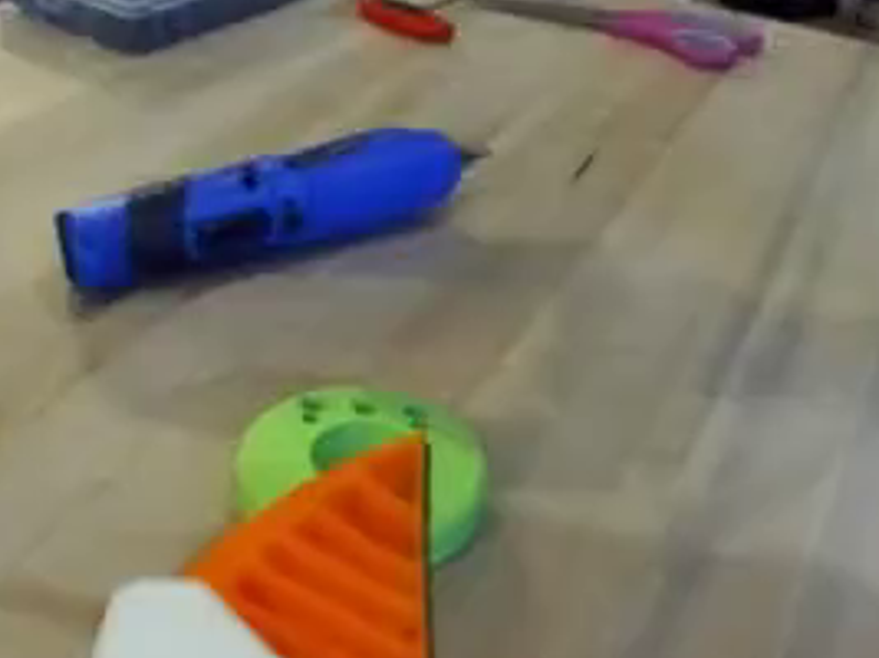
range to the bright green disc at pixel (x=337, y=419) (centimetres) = 43.9
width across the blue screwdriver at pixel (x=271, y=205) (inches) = 1.7
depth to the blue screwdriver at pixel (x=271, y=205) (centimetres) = 54.1
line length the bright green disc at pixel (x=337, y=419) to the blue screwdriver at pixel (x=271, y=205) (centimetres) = 14.7
